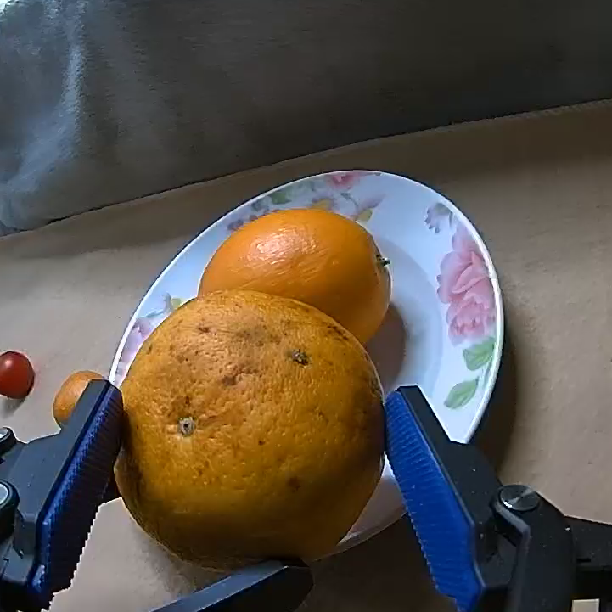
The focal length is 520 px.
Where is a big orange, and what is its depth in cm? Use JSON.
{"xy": [317, 258], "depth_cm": 17.7}
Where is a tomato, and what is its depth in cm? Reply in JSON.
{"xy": [11, 373], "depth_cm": 32.9}
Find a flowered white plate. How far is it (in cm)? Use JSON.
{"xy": [440, 339], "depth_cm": 17.9}
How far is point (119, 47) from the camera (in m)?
0.248
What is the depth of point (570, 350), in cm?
15.8
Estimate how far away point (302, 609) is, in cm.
15.5
